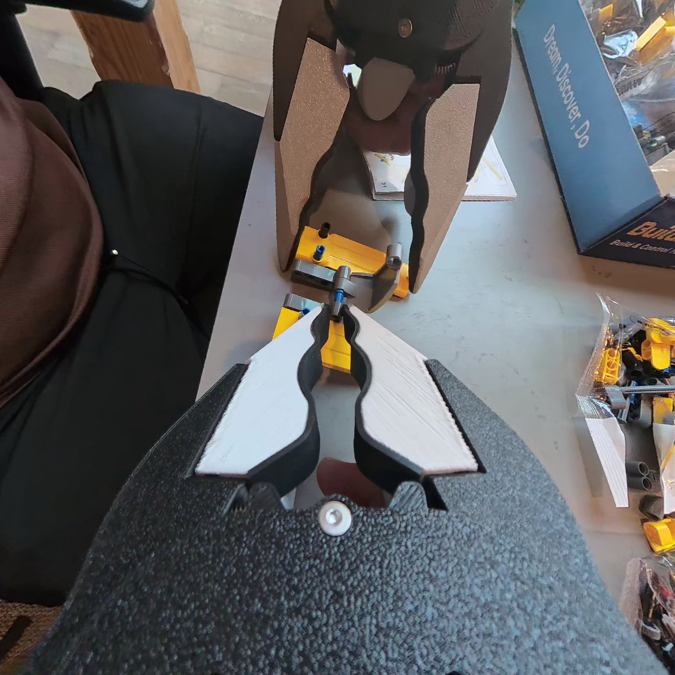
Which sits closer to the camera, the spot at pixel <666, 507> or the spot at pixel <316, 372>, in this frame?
spot at pixel <316, 372>
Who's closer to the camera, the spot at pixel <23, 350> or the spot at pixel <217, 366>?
spot at pixel <217, 366>
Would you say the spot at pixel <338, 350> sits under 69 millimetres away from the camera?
Nope
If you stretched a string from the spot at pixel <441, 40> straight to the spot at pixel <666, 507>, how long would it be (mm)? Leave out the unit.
245
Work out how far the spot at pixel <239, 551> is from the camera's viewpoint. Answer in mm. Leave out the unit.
47
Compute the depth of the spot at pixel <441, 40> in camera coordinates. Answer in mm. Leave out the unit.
120
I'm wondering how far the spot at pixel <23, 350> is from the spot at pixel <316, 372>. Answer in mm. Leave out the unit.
223
